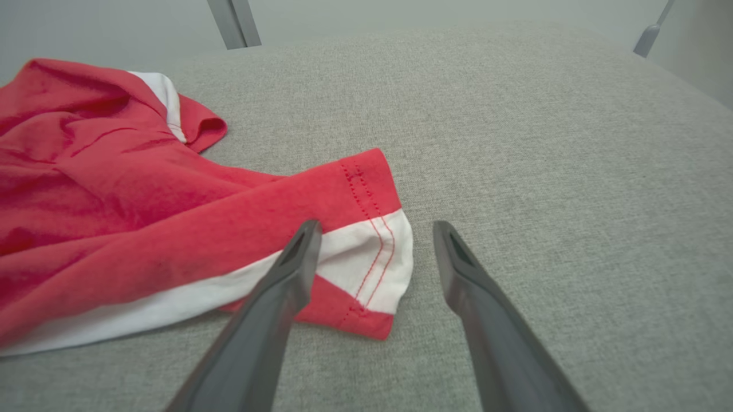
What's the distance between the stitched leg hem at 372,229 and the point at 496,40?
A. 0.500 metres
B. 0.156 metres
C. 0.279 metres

C. 0.279 metres

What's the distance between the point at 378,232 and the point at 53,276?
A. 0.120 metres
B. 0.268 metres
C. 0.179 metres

A. 0.120 metres

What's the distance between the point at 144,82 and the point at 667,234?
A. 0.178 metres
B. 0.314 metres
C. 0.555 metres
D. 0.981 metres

B. 0.314 metres

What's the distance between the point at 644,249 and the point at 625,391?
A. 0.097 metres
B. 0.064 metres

B. 0.064 metres

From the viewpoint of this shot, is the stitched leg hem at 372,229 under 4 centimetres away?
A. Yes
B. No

B. No

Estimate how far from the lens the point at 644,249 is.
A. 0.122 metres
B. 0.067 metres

A. 0.122 metres

